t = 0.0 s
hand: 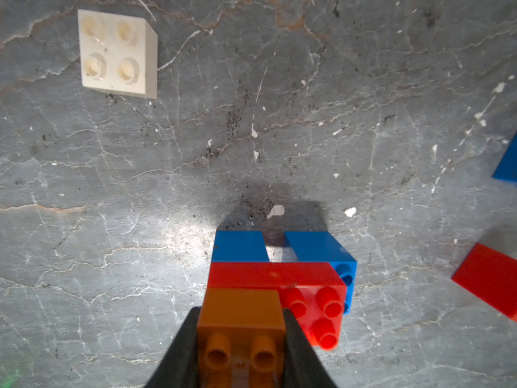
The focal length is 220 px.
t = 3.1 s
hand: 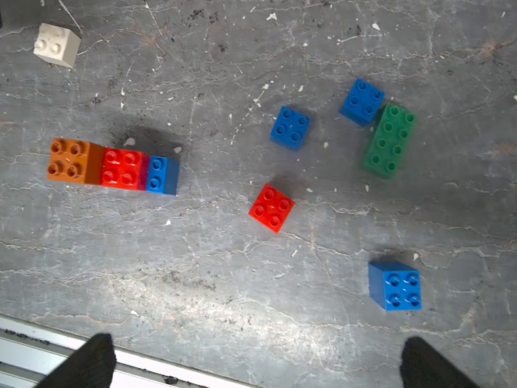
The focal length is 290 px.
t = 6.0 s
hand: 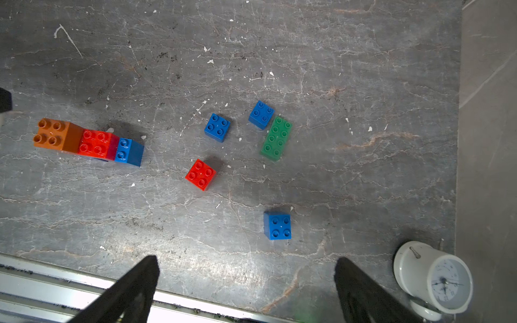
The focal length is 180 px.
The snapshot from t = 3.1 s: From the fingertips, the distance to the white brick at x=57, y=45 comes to 13.5 inches.
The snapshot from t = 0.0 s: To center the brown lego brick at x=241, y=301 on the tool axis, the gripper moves 0.0 inches left and 0.5 inches up.
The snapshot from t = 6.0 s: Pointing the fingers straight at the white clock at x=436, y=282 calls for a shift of 10.6 inches right and 6.9 inches down.
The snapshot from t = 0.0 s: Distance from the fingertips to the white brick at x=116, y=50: 5.2 inches.
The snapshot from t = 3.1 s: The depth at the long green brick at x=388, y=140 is 11.3 inches.
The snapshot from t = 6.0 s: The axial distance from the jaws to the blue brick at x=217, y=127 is 8.6 inches.
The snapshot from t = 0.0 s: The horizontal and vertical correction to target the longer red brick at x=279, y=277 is 0.7 inches right and 0.2 inches up.
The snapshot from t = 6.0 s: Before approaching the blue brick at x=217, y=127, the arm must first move 2.1 inches left and 0.2 inches up.
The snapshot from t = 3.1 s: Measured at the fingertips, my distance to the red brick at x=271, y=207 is 6.8 inches.
